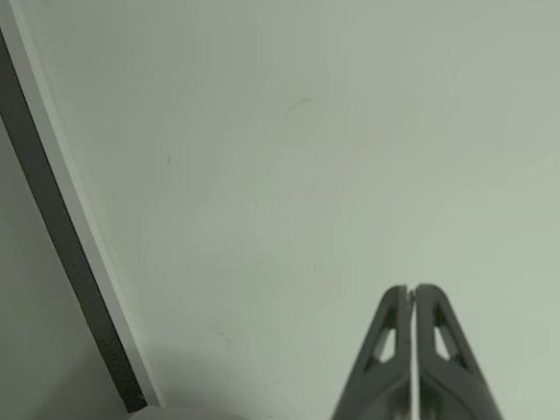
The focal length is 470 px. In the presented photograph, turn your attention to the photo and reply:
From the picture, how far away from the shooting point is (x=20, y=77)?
66.1 centimetres

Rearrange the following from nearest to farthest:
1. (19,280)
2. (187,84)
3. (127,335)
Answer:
(187,84) → (19,280) → (127,335)

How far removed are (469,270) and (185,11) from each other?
0.48m

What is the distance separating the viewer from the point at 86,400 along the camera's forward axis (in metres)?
0.82

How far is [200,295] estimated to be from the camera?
0.77m

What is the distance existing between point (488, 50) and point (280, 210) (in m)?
0.34

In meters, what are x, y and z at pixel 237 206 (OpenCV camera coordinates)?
(-0.055, -0.004, 0.683)

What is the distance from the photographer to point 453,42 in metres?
0.52

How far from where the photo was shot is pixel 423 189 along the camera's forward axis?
607 mm

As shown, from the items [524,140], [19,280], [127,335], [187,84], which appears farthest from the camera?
[127,335]

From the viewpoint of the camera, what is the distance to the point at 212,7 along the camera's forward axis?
57.7 centimetres

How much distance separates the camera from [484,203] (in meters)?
0.59

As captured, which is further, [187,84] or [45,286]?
[45,286]

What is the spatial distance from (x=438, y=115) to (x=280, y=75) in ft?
0.64

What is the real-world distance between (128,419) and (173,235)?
0.923 ft

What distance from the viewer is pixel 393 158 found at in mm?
599

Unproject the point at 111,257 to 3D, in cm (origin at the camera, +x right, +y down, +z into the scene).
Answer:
(-24.4, 7.3, 77.4)

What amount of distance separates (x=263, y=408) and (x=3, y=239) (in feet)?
1.57

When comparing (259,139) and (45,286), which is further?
(45,286)

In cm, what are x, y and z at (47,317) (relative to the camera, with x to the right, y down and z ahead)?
(-32.8, 15.8, 75.4)

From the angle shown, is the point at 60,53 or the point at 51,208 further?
the point at 51,208

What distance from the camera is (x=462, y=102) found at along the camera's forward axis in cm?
54.9

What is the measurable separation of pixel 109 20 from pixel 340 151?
29.9 cm
